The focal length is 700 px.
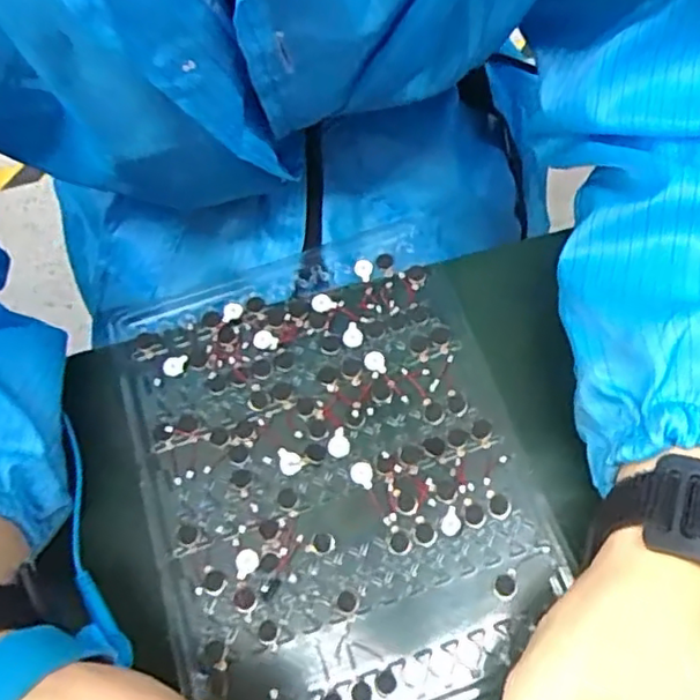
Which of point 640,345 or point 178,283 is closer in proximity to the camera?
point 640,345

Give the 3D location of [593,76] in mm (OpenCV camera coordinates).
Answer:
(110, -123, 308)

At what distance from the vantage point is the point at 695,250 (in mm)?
275

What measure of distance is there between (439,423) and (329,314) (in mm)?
79

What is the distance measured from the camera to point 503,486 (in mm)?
309

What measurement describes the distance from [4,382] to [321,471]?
14.0 centimetres

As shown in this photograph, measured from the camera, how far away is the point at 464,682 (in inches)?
11.10

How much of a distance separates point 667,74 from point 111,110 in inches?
9.18

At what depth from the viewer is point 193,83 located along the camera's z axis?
259mm

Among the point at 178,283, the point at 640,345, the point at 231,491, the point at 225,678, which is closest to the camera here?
the point at 640,345

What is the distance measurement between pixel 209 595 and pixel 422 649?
0.09m

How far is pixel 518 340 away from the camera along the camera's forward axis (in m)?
0.35

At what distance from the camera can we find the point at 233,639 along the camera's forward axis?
0.971 feet

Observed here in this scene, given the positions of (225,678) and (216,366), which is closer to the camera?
(225,678)

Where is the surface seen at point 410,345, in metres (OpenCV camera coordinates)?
(0.031, -0.002, 0.340)

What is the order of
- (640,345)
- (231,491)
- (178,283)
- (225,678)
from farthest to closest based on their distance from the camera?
(178,283) > (231,491) > (225,678) > (640,345)

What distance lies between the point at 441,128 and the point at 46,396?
284 millimetres

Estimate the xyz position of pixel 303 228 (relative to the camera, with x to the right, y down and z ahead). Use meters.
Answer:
(-0.029, -0.079, 0.450)

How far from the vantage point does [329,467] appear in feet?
1.05

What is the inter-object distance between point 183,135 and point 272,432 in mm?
138

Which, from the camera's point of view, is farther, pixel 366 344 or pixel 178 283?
pixel 178 283

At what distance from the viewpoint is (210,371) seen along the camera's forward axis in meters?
0.35

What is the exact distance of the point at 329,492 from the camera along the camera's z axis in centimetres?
31.6
